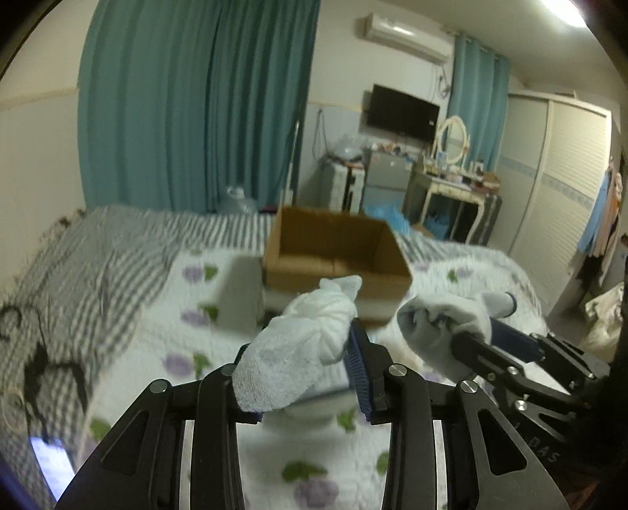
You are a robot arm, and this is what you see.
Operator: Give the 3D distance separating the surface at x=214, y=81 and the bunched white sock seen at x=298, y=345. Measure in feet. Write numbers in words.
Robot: eight feet
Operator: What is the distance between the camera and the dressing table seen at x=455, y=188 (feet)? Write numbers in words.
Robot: six feet
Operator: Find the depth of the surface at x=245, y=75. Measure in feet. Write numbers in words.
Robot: five feet
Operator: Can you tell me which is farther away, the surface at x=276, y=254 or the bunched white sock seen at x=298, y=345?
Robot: the surface at x=276, y=254
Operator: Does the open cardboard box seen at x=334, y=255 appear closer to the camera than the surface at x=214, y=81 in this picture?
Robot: yep
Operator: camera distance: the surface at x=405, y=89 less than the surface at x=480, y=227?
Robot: yep
